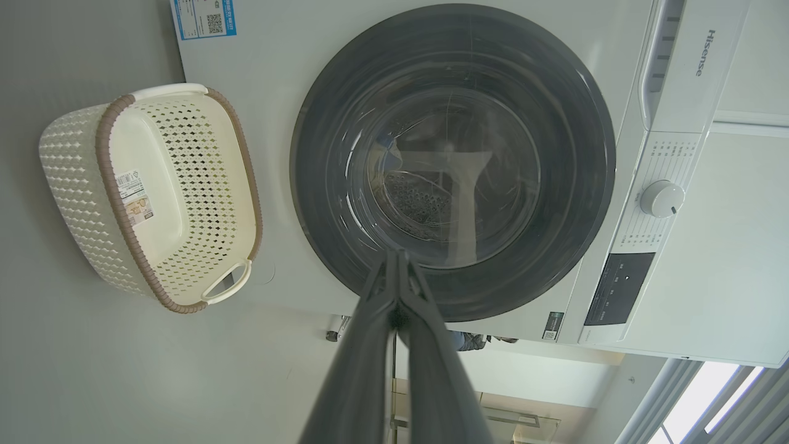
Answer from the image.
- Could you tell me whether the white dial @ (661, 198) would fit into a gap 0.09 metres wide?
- Yep.
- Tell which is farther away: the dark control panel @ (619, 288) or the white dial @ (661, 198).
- The dark control panel.
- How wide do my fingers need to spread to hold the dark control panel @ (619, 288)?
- 66 millimetres.
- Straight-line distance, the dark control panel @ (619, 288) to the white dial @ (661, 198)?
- 156 millimetres.
